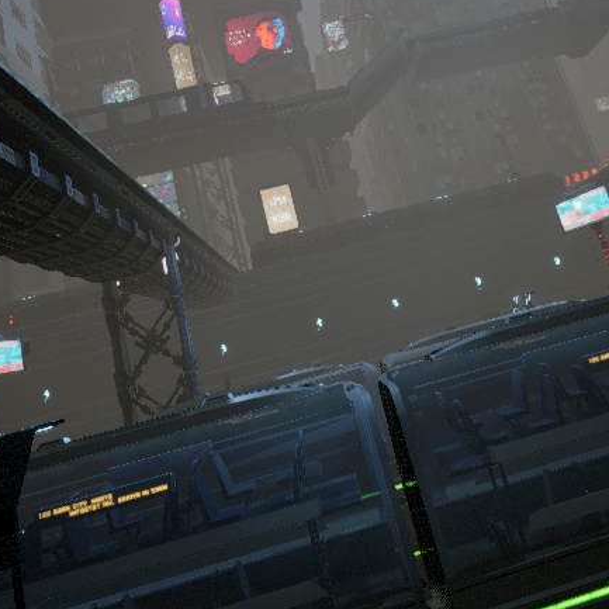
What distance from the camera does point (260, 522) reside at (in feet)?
22.6

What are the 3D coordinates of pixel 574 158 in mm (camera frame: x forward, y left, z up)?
(40822, -26628, 14463)

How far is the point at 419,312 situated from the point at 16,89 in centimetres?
2656

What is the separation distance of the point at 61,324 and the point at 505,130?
43.2 m

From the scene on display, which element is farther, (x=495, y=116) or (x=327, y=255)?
(x=495, y=116)

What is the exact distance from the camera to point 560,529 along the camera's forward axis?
8.36m

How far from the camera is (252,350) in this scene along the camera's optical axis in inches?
1241

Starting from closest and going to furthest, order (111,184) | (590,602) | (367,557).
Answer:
(590,602) → (367,557) → (111,184)

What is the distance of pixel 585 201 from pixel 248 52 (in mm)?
36536

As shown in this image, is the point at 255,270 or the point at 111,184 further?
the point at 255,270

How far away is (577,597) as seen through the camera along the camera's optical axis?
6.35m

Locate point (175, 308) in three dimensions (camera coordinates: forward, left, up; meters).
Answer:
(18.38, 5.02, -0.02)

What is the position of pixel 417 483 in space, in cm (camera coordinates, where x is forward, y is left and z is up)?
(682, -167, -255)

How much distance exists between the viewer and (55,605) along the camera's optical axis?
9.12 metres

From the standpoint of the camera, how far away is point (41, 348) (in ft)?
105

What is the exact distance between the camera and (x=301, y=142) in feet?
119

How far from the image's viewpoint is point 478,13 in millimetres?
44097

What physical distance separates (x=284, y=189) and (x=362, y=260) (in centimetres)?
1552

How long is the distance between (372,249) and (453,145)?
2010 centimetres

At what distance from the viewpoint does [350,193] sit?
145 ft

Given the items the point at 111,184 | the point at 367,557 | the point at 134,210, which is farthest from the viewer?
the point at 134,210

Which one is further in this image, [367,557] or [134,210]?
[134,210]

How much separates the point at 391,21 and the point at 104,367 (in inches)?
1654
